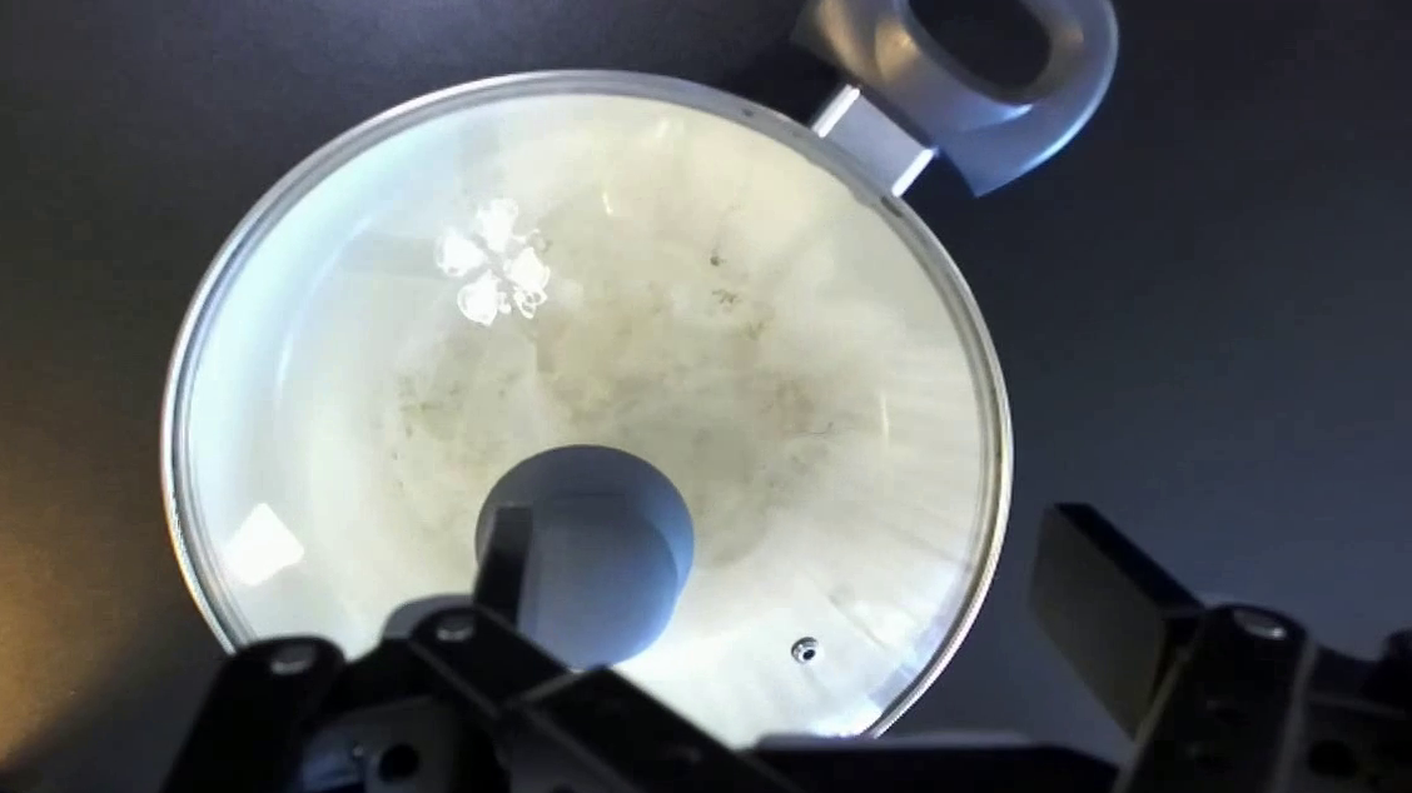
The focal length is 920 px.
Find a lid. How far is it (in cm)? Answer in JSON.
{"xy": [577, 260], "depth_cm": 33.5}
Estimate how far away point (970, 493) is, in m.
0.302
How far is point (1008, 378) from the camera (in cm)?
35.4
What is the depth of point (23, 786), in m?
0.430
